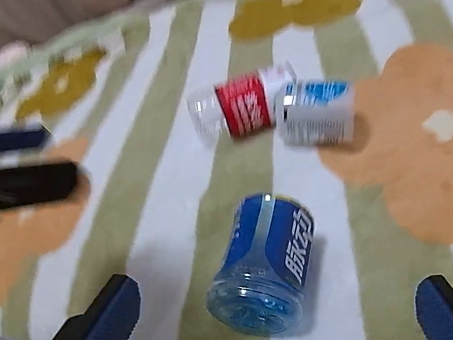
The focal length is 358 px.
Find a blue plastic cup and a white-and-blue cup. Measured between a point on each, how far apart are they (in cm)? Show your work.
Blue plastic cup: at (268, 263), depth ≈ 22.5 cm
White-and-blue cup: at (317, 112), depth ≈ 33.4 cm
Gap across the image ≈ 12.6 cm
Depth gap = 33.4 − 22.5 = 10.9 cm
Distance = √(gap across the image² + depth gap²) = √(12.6² + 10.9²) = 16.7 cm
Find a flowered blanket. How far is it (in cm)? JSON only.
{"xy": [390, 336], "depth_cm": 21.5}
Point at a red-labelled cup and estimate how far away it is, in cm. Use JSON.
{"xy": [237, 107], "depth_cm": 38.7}
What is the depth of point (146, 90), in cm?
55.9
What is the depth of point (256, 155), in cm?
38.5
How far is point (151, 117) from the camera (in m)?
0.49
